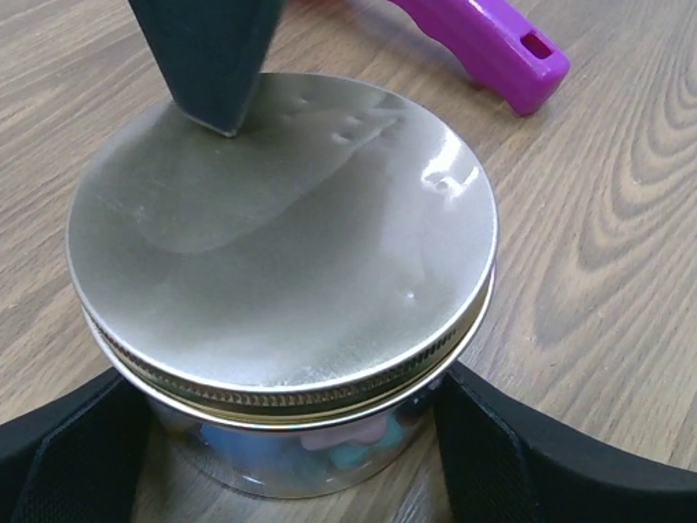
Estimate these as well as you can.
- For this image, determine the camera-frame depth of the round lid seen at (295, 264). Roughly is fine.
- 9 centimetres
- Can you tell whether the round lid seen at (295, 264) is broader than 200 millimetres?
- No
